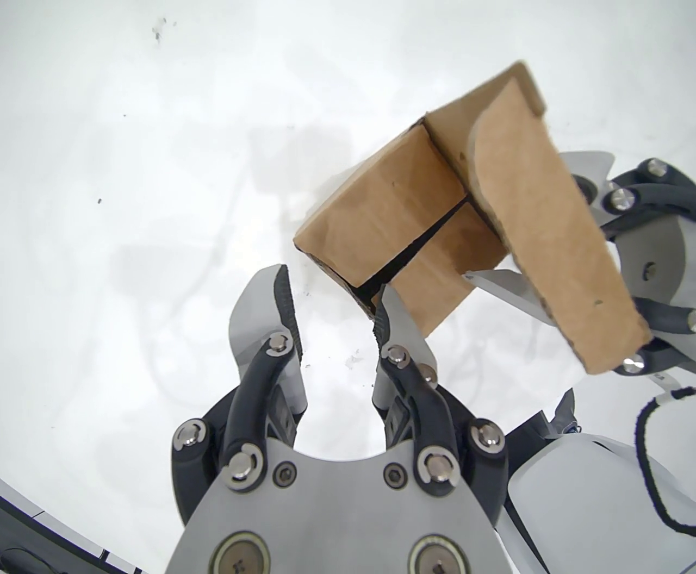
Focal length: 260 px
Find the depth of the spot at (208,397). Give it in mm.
Roughly 217 millimeters.
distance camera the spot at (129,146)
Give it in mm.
Roughly 161 millimeters.
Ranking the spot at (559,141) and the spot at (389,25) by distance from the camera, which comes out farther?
The spot at (559,141).
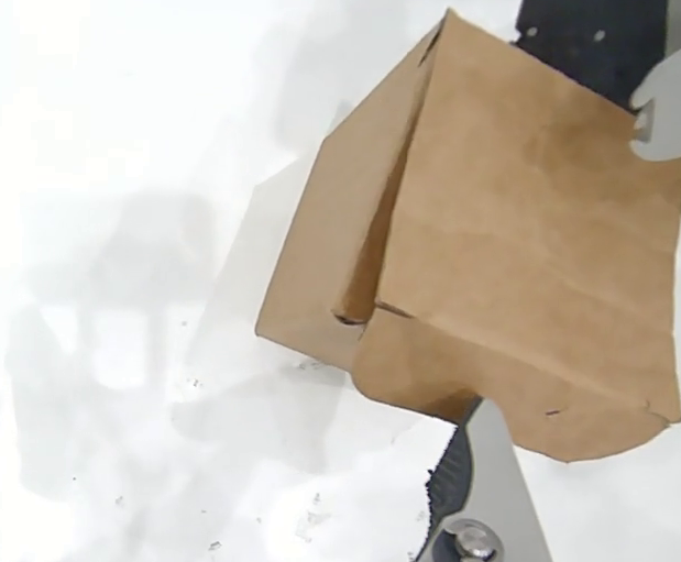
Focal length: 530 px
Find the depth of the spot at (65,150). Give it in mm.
Roughly 184 millimeters.
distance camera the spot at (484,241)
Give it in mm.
Roughly 133 millimeters.
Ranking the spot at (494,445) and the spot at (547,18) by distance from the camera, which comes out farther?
The spot at (547,18).
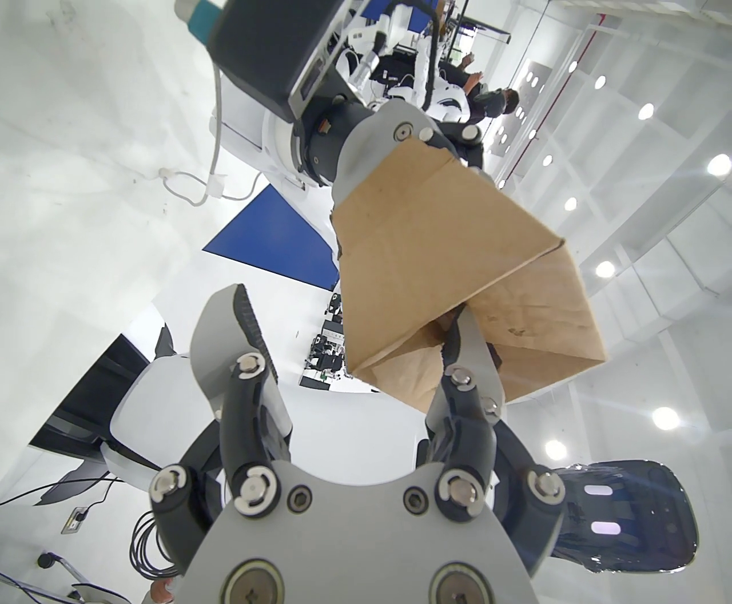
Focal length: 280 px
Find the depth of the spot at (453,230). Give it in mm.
Roughly 105 millimeters.
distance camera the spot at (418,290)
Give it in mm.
Roughly 105 millimeters.
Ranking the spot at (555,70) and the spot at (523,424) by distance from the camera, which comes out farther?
The spot at (555,70).
